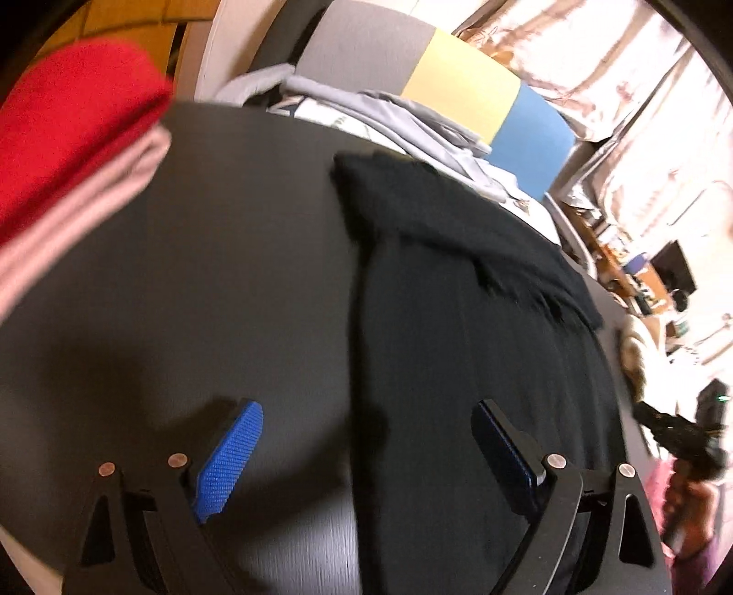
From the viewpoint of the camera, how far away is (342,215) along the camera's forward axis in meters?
0.244

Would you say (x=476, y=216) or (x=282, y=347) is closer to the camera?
(x=282, y=347)

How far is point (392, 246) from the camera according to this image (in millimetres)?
211

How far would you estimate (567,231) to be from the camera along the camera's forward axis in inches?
34.45

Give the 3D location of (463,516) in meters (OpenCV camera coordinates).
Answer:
(0.055, 0.112, 0.126)

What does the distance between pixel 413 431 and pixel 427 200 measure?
21.0 cm

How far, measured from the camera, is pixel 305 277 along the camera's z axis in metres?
0.189

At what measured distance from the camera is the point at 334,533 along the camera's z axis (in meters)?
0.109

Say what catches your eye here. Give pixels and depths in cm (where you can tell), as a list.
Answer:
- black garment [463, 320]: 20.6 cm
- dark round table [238, 256]: 17.7 cm
- folded red garment [69, 137]

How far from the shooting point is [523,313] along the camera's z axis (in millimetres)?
248

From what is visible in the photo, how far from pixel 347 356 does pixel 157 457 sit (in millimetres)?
124

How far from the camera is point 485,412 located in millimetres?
98

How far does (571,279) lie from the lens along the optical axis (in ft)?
1.106

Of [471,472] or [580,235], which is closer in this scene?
[471,472]

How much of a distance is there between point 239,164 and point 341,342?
21.5 cm

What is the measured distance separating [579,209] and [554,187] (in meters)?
0.192

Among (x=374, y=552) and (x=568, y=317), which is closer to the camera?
(x=374, y=552)

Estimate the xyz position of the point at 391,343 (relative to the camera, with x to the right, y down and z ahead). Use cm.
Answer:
(1.5, 1.4, 17.2)
